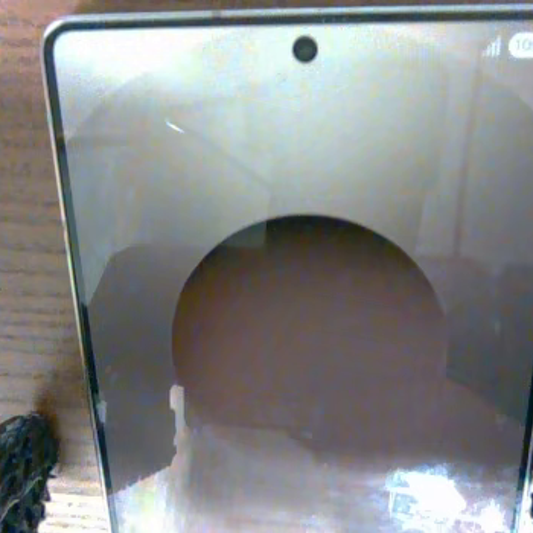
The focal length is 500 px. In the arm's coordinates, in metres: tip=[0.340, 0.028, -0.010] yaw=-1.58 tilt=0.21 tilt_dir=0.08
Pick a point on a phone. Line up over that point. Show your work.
Phone: pixel (315, 154)
Where the gripper would land: (298, 449)
Gap right in the picture ≈ 0.002 m
Gap up in the picture ≈ 0.055 m
Picture right, in the arm's axes = (cos(yaw), sin(yaw)) = (cos(-1.58), sin(-1.58)) = (-0.009, -1.000)
Picture up, in the arm's axes = (-sin(yaw), cos(yaw)) = (1.000, -0.009)
Move = gap right * picture right + gap up * picture up = 0.002 * (-0.009, -1.000) + 0.055 * (1.000, -0.009) = (0.055, -0.002) m
Goal = tip + move = (0.340, 0.028) + (0.055, -0.002) = (0.395, 0.026) m
Distance to move = sqrt(0.055^2 + (-0.002)^2) = 0.055 m
Lined up before moving (within 0.02 m)? 0.055 >= 0.02, so no
